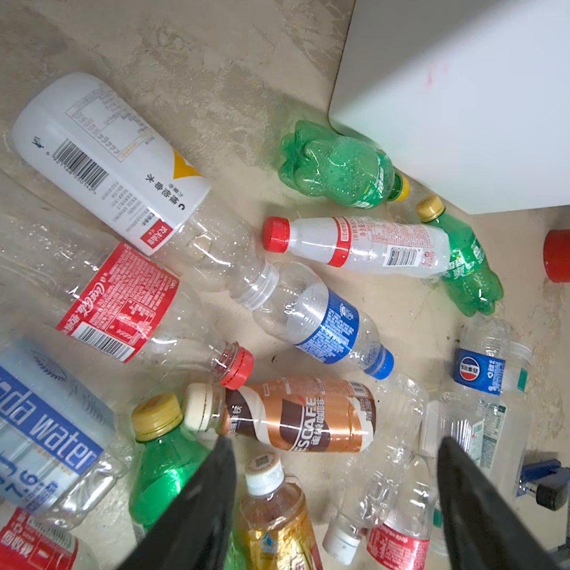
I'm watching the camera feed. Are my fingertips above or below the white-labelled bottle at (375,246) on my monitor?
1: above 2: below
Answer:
2
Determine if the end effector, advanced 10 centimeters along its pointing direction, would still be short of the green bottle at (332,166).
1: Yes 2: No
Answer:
1
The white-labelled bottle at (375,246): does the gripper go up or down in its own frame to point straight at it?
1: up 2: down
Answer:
2
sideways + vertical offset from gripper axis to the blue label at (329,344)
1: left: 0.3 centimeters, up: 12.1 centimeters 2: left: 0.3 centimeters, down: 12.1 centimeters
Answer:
2
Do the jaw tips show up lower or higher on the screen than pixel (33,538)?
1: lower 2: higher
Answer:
2
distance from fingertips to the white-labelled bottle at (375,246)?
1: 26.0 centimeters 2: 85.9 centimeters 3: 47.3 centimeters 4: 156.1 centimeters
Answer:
1
